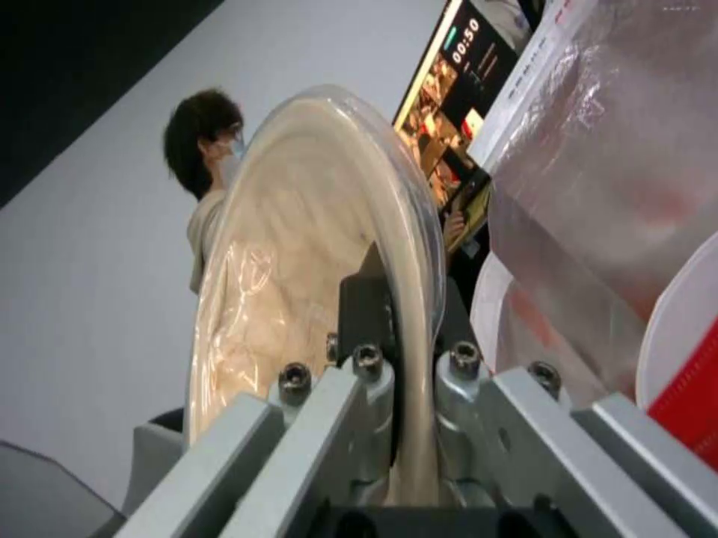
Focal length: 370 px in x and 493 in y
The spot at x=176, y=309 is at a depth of 8.2 feet.
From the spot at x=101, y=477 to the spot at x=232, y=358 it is 8.2 feet.
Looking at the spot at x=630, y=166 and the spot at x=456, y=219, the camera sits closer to the spot at x=630, y=166.
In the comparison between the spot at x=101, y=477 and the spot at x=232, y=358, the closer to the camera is the spot at x=232, y=358.
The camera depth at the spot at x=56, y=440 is 6.8 feet.
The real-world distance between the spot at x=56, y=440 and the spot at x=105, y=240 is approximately 3.3 feet.
